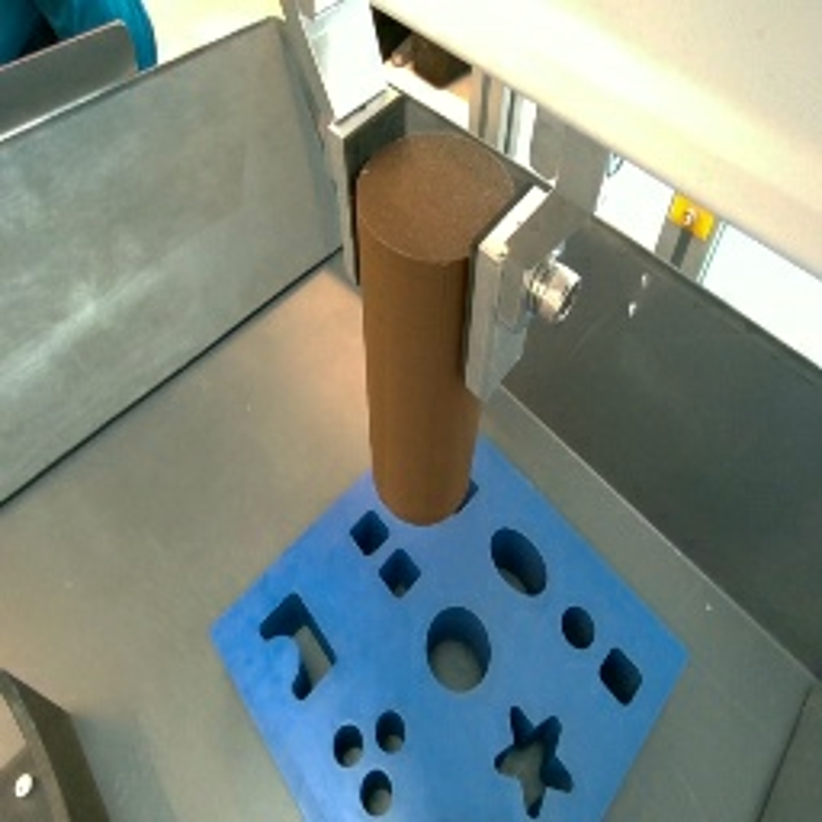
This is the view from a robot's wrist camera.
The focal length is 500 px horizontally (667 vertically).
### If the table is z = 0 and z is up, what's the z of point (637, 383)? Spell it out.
eight centimetres

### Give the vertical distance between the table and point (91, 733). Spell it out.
zero centimetres

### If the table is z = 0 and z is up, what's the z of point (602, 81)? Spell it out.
thirty-five centimetres

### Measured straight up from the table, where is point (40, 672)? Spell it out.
zero centimetres

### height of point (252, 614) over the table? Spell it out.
five centimetres

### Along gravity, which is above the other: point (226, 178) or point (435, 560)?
point (226, 178)

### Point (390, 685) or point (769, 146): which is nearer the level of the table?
point (390, 685)

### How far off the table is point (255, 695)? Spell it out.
five centimetres

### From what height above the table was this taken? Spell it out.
thirty-nine centimetres

